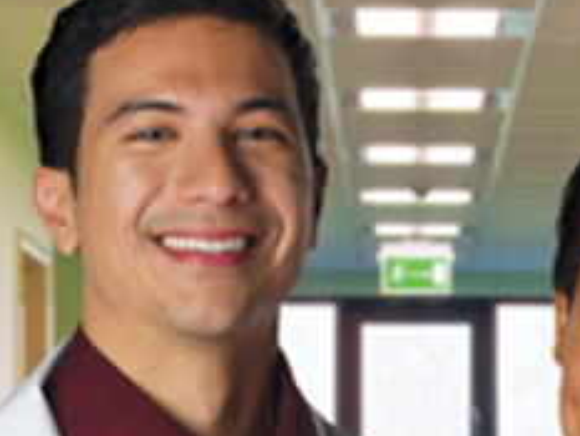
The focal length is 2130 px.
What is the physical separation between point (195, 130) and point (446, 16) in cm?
654

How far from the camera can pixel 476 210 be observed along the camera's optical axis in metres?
15.4

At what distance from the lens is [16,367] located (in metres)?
10.9

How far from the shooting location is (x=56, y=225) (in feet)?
6.89

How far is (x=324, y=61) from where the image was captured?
942 centimetres

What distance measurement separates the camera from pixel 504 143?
1195 centimetres

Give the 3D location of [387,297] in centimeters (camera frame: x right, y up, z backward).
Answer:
(89, -74, -1995)

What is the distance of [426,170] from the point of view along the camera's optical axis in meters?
13.2

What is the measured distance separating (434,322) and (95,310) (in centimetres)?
1793

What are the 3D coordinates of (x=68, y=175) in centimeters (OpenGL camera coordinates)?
(-20, 4, -207)

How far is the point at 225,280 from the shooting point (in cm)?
195

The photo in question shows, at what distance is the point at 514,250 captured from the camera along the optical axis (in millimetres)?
18235

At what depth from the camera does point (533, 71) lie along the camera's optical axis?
9598mm

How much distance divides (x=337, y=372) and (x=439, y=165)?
23.4 ft

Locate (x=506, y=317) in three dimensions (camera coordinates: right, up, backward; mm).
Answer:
(2017, -931, -20042)
